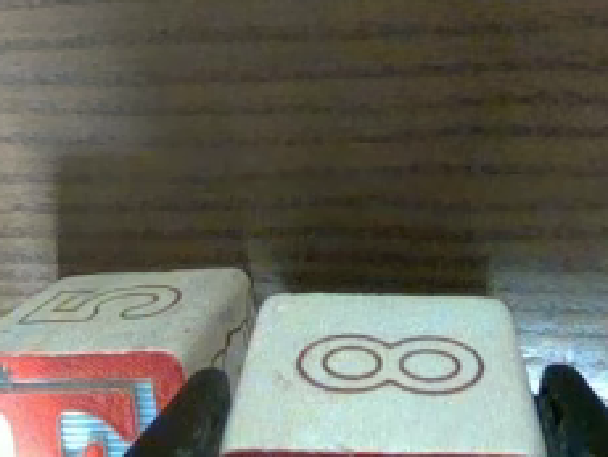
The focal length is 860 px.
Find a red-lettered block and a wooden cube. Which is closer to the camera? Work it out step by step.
Red-lettered block: pixel (67, 379), depth ~ 9.7 cm
Wooden cube: pixel (384, 445), depth ~ 7.5 cm
Compare the depths: 7.5 < 9.7
Closer: wooden cube
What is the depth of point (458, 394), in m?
0.08
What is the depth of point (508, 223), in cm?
11.8
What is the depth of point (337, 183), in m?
0.12
